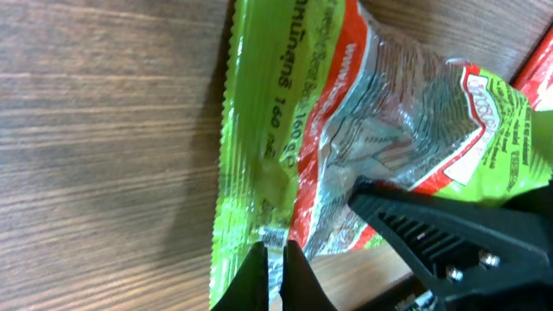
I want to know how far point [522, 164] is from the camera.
About 127 mm.
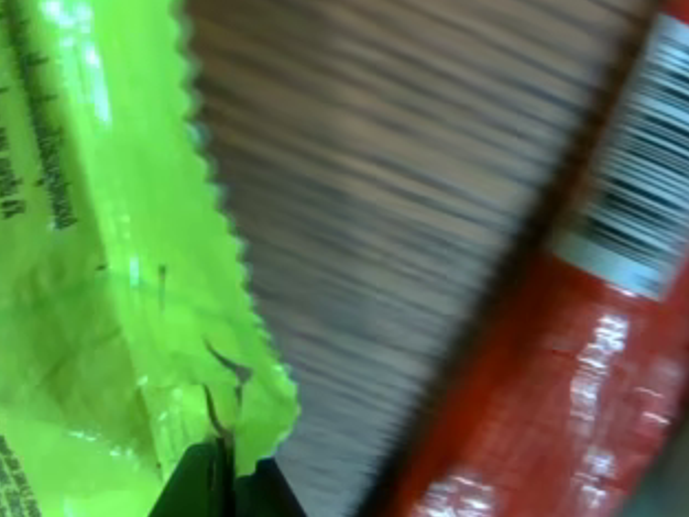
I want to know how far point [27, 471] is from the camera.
About 103 mm.
